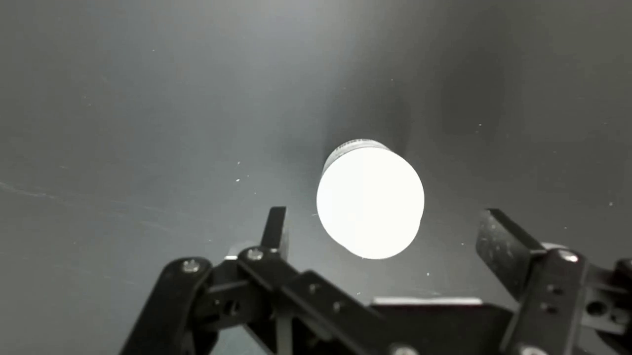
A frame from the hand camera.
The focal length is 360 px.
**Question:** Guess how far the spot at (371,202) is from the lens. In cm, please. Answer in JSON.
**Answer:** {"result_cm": 17.4}

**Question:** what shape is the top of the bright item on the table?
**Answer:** round

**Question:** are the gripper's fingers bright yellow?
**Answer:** no, they're black

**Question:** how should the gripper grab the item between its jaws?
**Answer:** close on its sides, from above

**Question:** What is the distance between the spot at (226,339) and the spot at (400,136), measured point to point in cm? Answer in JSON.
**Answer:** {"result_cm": 21.1}

